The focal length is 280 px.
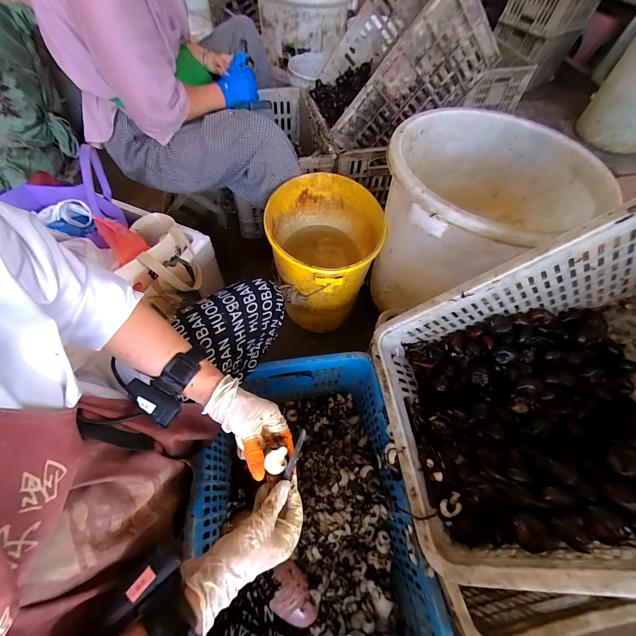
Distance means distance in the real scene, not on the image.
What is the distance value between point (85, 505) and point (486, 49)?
3.647 ft

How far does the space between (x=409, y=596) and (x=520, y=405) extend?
0.363 meters

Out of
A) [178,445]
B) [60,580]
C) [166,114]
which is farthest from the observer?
[166,114]

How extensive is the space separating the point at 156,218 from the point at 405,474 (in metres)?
0.824

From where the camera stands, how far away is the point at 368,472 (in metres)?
0.557

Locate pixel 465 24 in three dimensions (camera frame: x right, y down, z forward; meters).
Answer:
(0.328, -0.648, 0.627)

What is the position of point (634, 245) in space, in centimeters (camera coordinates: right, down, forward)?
(42.6, -9.7, 38.0)

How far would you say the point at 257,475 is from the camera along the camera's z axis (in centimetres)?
35.0

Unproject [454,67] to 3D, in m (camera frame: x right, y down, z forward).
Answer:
(0.344, -0.629, 0.713)

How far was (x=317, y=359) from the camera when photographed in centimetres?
55.4

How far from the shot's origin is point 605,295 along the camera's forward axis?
49.9 centimetres

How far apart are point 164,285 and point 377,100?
725 millimetres

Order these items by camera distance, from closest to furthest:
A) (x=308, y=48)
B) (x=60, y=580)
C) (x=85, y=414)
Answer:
(x=60, y=580), (x=85, y=414), (x=308, y=48)

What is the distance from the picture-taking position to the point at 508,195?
0.755 meters

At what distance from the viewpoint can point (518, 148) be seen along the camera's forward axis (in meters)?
0.677

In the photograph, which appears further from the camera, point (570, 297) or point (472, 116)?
point (472, 116)

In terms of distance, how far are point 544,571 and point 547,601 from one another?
0.732ft

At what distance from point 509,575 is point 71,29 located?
128.1cm

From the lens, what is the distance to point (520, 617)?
39.5 cm

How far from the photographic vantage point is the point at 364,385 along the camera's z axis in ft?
2.054

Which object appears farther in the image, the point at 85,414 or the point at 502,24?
the point at 502,24

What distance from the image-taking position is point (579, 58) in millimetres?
1497

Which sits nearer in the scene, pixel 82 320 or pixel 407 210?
pixel 82 320
